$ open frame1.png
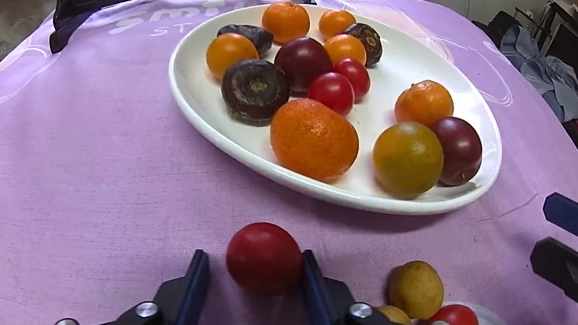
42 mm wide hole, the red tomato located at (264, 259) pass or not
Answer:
yep
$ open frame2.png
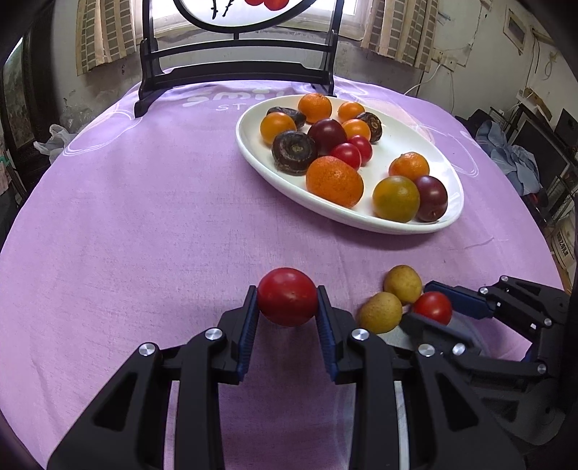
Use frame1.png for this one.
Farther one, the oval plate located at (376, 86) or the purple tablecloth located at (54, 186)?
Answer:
oval plate
